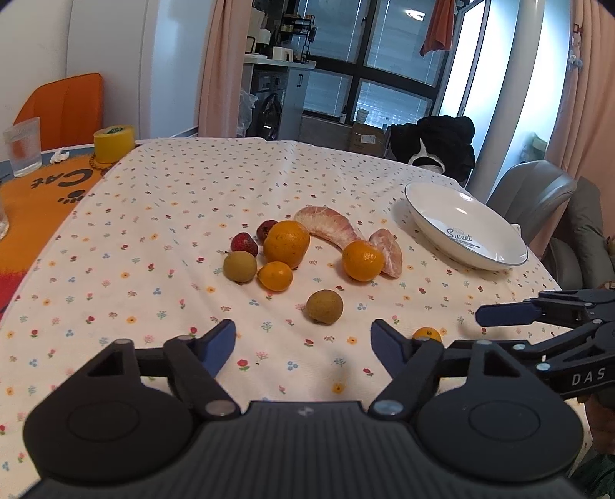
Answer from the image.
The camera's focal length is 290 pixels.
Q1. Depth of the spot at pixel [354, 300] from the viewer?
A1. Maybe 0.242 m.

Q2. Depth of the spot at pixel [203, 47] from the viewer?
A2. Maybe 0.871 m.

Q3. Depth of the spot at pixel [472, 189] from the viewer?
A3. Maybe 1.257 m.

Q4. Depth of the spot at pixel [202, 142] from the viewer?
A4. Maybe 0.499 m.

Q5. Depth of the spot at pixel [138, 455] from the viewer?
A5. Maybe 0.038 m.

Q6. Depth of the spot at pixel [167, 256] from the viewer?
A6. Maybe 0.226 m.

